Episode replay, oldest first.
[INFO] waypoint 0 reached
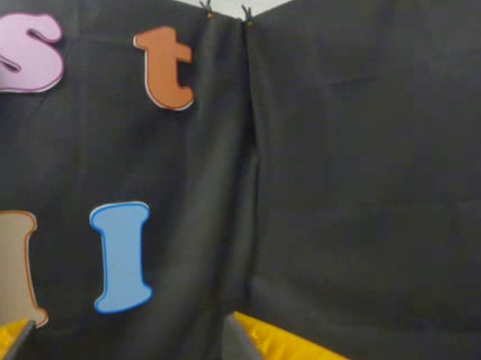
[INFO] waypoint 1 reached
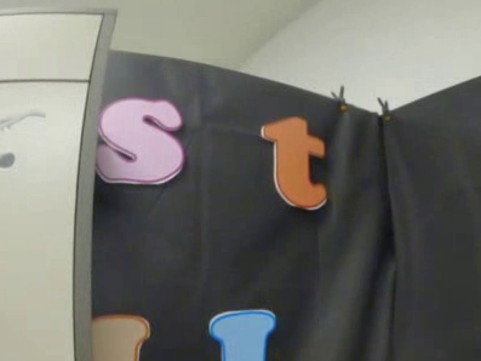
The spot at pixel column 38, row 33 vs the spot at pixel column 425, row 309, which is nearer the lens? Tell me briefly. Should be the spot at pixel column 38, row 33.
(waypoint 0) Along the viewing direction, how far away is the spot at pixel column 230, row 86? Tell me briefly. I'd estimate 105.1 cm.
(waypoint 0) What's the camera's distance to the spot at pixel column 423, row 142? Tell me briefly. The camera is 77.9 cm from the spot at pixel column 423, row 142.
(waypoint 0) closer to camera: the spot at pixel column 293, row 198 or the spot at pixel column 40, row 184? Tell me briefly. It looks like the spot at pixel column 40, row 184 is nearer.
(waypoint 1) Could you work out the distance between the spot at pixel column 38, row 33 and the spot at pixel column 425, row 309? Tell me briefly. Roughly 98.7 cm in a straight line.
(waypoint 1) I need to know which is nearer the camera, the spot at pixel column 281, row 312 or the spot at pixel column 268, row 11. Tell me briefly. Going with the spot at pixel column 281, row 312.
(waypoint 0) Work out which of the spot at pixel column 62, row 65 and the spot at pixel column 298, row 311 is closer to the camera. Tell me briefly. The spot at pixel column 62, row 65 is nearer.
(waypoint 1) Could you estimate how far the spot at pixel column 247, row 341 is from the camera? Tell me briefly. About 75.6 cm from the camera.
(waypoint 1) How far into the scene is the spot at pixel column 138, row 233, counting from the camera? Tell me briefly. Roughly 74.9 cm from the viewpoint.
